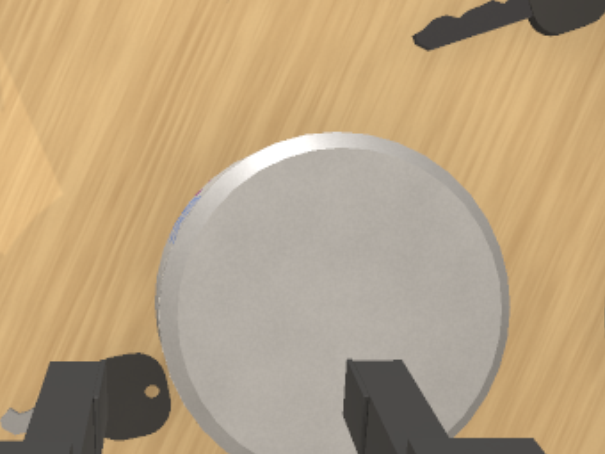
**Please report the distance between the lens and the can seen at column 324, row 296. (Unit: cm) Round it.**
About 19 centimetres

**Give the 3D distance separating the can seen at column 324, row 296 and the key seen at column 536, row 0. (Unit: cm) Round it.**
About 11 centimetres

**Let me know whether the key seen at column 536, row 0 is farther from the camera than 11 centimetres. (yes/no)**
Yes

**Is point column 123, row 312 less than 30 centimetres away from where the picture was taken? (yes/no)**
Yes

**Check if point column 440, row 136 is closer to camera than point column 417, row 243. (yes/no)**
No

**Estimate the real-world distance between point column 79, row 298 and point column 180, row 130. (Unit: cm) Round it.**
About 5 centimetres

